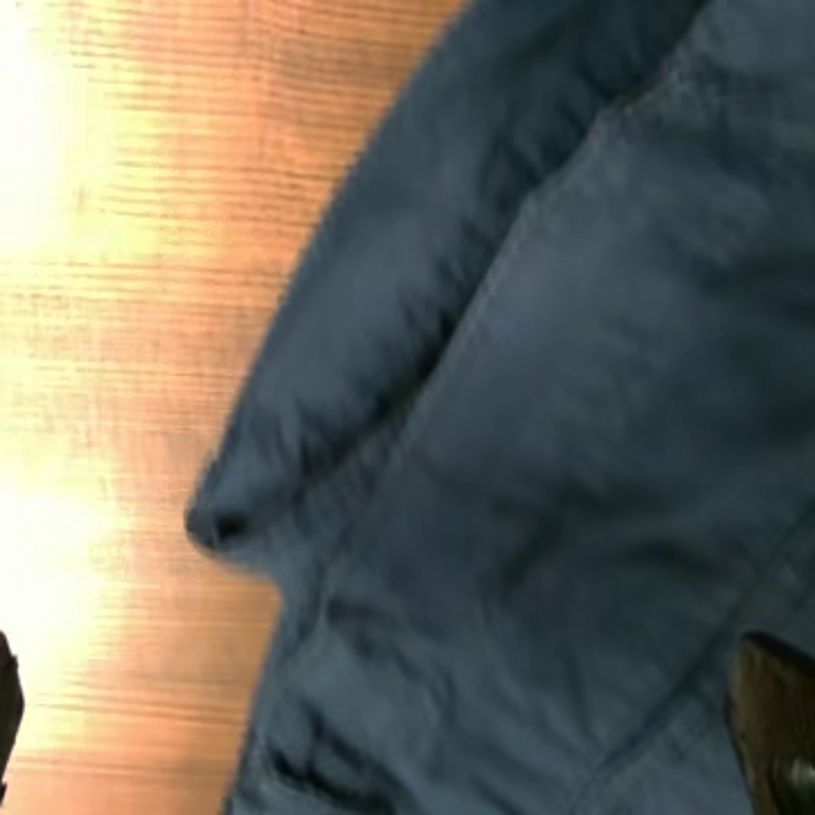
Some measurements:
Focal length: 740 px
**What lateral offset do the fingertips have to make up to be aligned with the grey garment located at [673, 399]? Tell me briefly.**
About 0.073 m to the right, I think.

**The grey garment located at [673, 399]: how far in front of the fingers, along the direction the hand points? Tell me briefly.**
Still 0.093 m.

